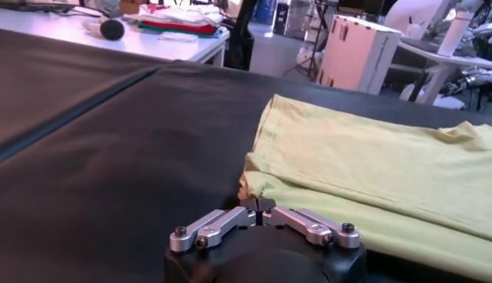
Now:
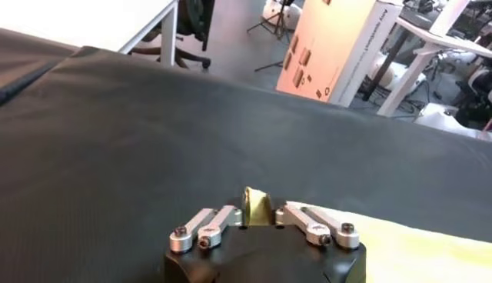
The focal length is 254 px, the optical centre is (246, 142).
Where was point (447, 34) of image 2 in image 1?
[454, 54]
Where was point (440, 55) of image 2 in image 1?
[468, 79]
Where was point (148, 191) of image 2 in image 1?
[212, 105]
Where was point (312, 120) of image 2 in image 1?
[306, 90]
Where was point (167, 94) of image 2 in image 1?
[219, 77]
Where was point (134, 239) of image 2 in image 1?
[207, 116]
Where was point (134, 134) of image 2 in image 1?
[203, 88]
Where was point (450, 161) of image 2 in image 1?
[405, 112]
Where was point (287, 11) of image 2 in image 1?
[319, 56]
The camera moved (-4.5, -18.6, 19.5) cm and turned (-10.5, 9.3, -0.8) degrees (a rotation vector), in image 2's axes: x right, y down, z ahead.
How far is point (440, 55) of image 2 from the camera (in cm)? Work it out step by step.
Match in image 1: (468, 79)
Lens distortion: small
With the camera's turn undone = (468, 79) rotated by (10.5, -9.3, 0.8) degrees = (415, 40)
Shift in x = 415 − 440 = -25 px
Pixels from centre = 415 − 246 = 169 px
Depth = (focal length × move right − pixels from centre × move ahead) ÷ shift = (254 × (-4.5) − 169 × 19.5) ÷ (-25) = (-1143 − 3295.5) ÷ (-25) = -4438.5 ÷ (-25) = 177.5 cm
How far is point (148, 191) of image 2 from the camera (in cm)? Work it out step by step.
Match in image 1: (212, 105)
Lens distortion: small
With the camera's turn undone = (212, 105) rotated by (10.5, -9.3, 0.8) degrees = (167, 52)
Shift in y = 52 − 191 = -139 px
Pixels from centre = 52 − 142 = -90 px
Depth = (focal length × move down − pixels from centre × move ahead) ÷ shift = (254 × (-18.6) − (-90) × 19.5) ÷ (-139) = (-4724.4 − (-1755)) ÷ (-139) = -2969.4 ÷ (-139) = 21.4 cm
